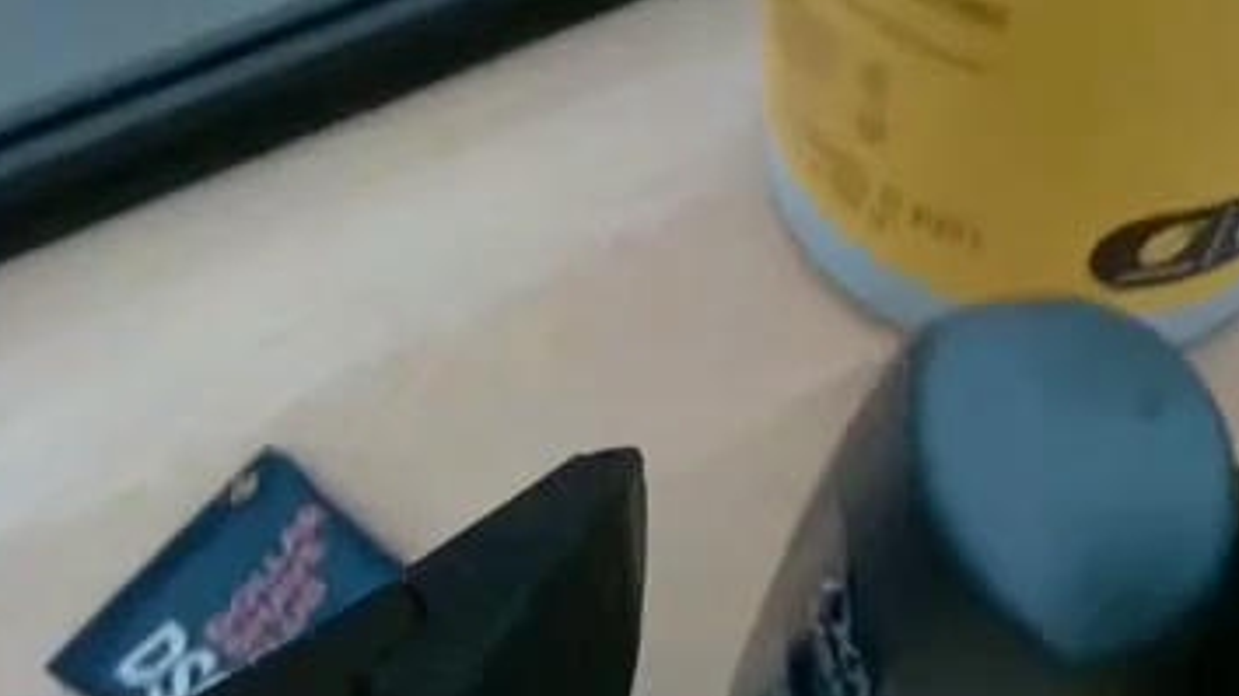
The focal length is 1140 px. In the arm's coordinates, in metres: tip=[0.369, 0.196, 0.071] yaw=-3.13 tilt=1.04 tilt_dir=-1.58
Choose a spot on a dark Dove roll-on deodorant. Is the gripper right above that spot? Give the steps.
Dark Dove roll-on deodorant: at (1009, 554)
Where the gripper would land: (876, 472)
Offset right in the image ≈ 0.006 m
Offset up in the image ≈ -0.021 m
Image right, in the arm's axes = (cos(yaw), sin(yaw)) = (cos(-3.13), sin(-3.13)) = (-1.000, -0.012)
Image up, in the arm's axes = (-sin(yaw), cos(yaw)) = (0.012, -1.000)
Move = offset right × image right + offset up × image up = 0.006 × (-1.000, -0.012) + (-0.021) × (0.012, -1.000) = (-0.006, 0.021) m
Target = tip + move = (0.369, 0.196) + (-0.006, 0.021) = (0.363, 0.217) m
Distance to move = √((-0.006)² + 0.021²) = 0.022 m
Lined up (within 0.02 m)? 0.022 ≥ 0.02, so no
